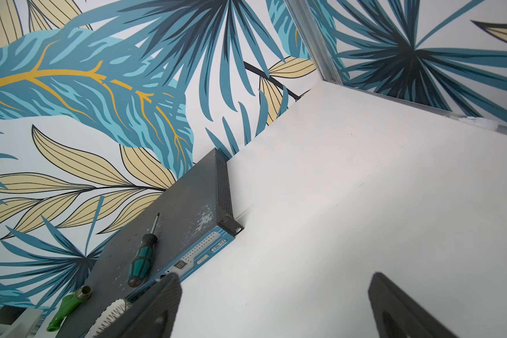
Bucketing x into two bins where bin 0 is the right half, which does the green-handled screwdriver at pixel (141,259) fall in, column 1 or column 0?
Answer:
column 1
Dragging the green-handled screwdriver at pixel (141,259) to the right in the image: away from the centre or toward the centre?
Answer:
toward the centre
